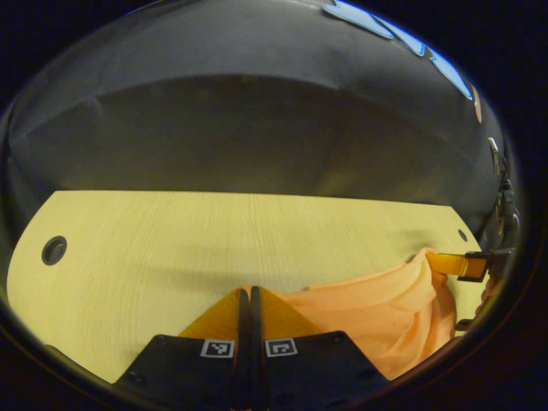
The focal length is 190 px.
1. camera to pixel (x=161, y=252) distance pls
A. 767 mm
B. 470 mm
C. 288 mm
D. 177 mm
D
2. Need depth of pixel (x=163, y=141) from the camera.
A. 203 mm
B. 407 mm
A
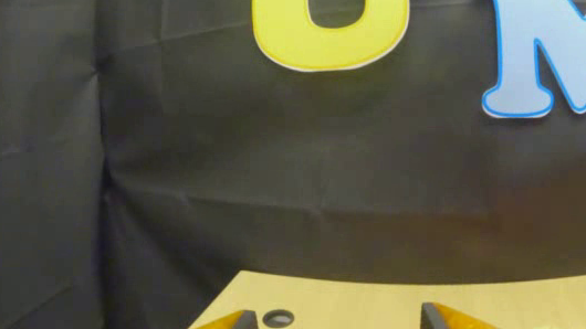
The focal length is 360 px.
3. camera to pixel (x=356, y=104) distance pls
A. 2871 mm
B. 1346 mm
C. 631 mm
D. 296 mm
C
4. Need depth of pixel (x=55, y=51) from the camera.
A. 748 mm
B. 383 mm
A
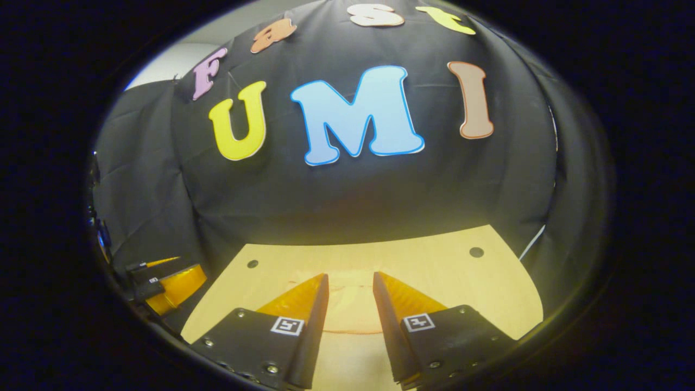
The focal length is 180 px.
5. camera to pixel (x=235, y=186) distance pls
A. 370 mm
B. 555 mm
A
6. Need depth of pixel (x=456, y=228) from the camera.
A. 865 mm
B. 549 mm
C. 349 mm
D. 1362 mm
C
